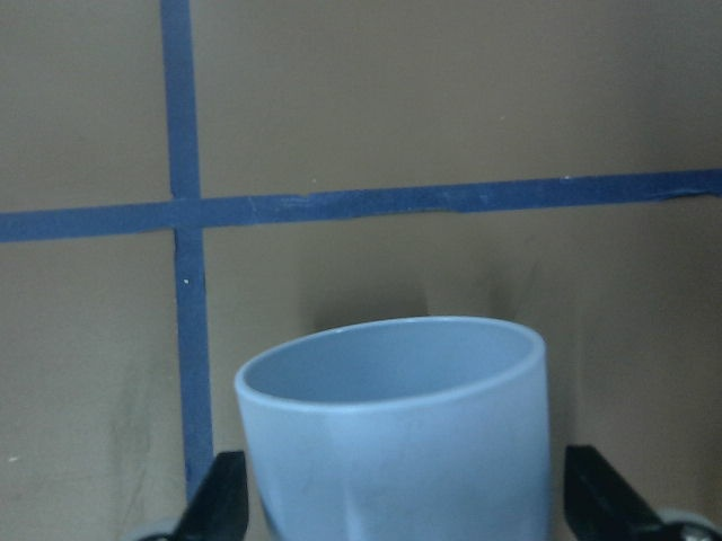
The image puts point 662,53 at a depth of 0.183 meters.
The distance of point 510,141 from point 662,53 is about 0.062 meters.
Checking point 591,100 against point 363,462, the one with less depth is point 363,462.
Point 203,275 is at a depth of 0.180 meters.
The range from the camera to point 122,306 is 0.179 meters.
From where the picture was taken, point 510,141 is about 0.181 meters away.
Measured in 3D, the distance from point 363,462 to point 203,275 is 0.092 meters.
